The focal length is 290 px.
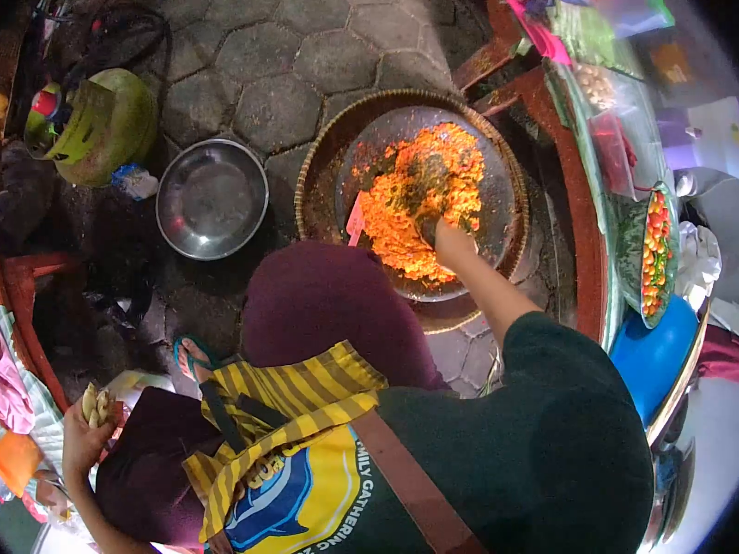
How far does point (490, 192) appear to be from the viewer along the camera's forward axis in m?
0.589

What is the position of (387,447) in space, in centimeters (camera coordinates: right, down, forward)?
(1.5, 12.5, 18.1)

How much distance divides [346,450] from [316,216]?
46.7 cm

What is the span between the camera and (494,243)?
607 millimetres

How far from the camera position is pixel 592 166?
0.353m

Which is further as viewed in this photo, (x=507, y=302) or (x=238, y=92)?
(x=238, y=92)

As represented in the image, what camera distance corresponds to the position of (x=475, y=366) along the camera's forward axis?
30.17 inches

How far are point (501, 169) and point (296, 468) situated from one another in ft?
2.145

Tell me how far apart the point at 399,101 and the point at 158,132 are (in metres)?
0.576

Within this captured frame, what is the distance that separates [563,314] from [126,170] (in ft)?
4.174

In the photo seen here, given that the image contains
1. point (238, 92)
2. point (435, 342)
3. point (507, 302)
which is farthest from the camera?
point (435, 342)

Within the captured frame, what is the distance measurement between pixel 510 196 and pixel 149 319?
912 millimetres

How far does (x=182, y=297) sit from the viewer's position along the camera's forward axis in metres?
0.545

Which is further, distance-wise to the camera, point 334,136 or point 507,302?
point 334,136

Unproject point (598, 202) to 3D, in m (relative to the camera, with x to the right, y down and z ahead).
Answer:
(0.410, -0.133, 0.370)

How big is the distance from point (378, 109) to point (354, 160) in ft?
0.603

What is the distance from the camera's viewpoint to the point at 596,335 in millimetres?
449

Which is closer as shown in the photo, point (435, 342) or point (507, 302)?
point (507, 302)

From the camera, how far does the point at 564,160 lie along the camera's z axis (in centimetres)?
41.9

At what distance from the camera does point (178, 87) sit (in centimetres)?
45.0

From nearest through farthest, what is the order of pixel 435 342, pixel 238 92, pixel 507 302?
pixel 507 302, pixel 238 92, pixel 435 342

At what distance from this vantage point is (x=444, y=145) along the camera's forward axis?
1.850 ft

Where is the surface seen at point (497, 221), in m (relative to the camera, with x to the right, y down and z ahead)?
(0.295, -0.127, 0.598)
